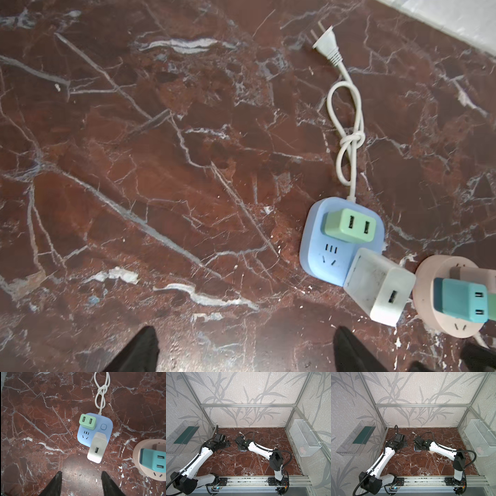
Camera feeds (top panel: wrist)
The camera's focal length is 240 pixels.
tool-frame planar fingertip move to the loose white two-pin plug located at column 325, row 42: Right 11.6 centimetres / up 13.4 centimetres
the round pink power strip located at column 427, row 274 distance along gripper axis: 18.9 centimetres
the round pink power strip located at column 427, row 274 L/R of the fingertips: Right
